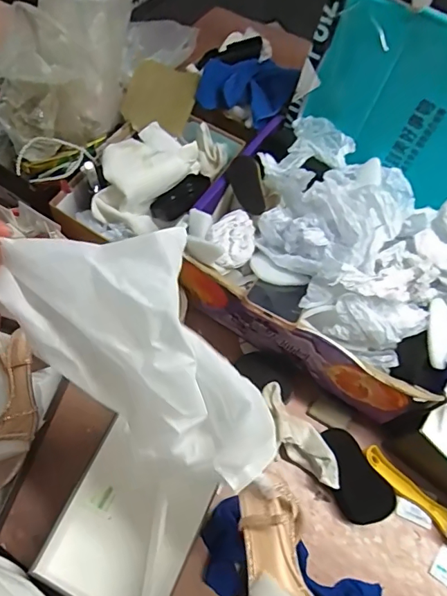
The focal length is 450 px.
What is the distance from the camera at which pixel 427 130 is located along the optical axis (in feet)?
2.196

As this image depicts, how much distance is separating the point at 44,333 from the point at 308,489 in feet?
1.505

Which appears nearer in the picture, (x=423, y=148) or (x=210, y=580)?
(x=210, y=580)

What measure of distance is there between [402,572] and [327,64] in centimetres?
68.8

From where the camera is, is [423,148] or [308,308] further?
[423,148]

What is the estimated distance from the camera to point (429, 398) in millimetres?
572

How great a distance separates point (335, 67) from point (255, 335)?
1.254 feet

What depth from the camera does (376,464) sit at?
65.0cm

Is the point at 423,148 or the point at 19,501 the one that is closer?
the point at 19,501

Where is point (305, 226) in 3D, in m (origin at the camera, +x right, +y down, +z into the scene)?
(0.098, -0.088, 0.650)

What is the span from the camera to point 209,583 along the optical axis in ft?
1.791

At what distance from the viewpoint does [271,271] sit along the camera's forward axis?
665 mm

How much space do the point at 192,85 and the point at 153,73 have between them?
71mm

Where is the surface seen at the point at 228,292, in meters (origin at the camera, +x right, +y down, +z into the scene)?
(-0.003, 0.000, 0.623)

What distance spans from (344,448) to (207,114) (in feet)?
1.948

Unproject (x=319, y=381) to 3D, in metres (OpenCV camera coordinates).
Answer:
(0.128, 0.130, 0.681)

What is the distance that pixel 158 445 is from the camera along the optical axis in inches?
15.88

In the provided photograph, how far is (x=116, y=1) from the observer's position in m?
0.691

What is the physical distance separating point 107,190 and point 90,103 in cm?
14.1

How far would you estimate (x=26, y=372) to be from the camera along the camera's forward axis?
1.932 ft

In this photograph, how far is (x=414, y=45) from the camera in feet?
2.046
